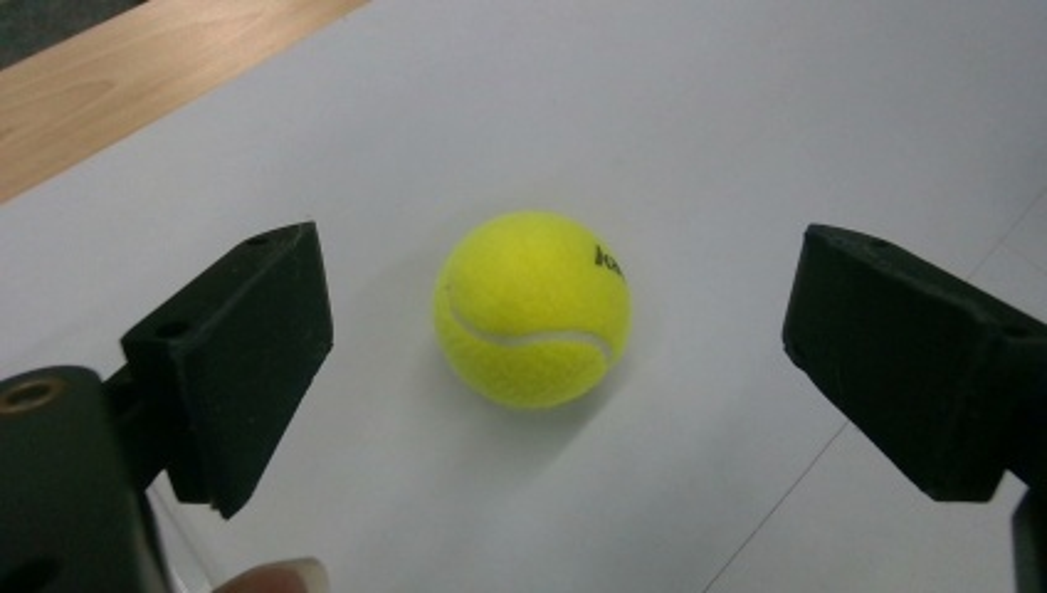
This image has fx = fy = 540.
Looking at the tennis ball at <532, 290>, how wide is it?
0.060m
